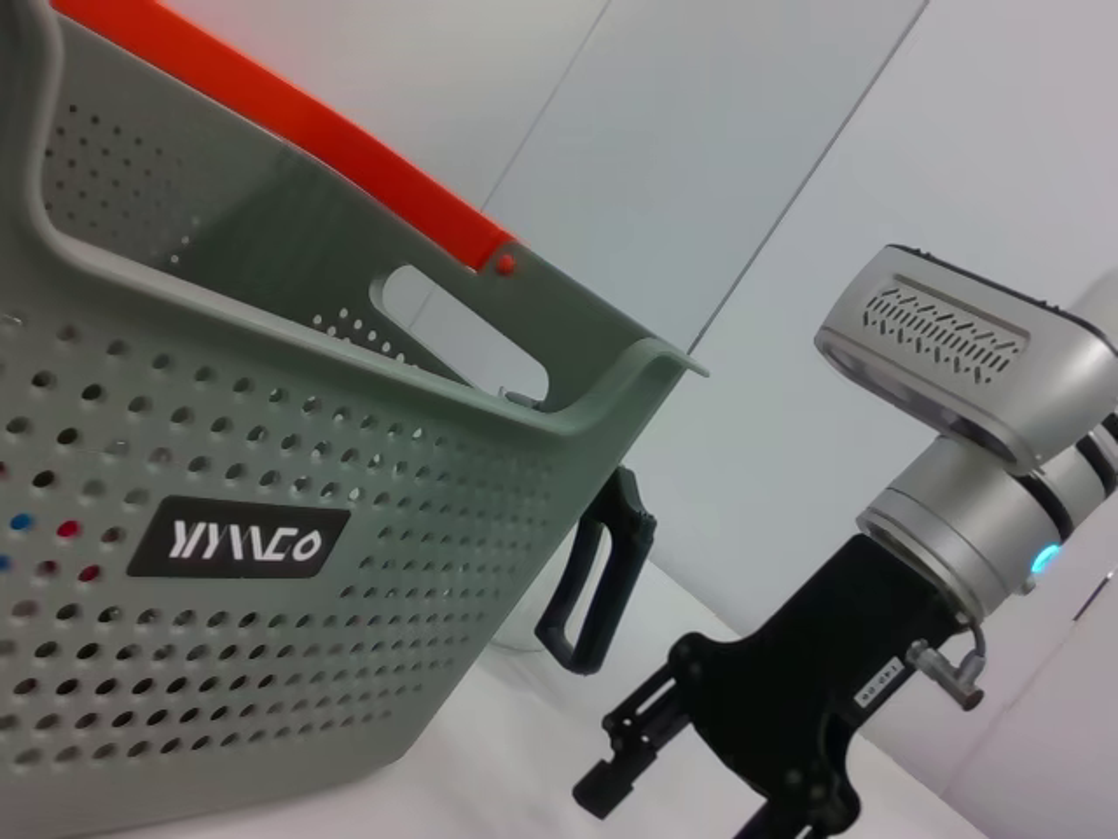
To set a sponge in the opposite half of the image from the orange strip, should the robot put it in the left or right half?
Answer: Right
Would the orange strip appear on the right or left if this photo were shown mirrored?
Answer: Right
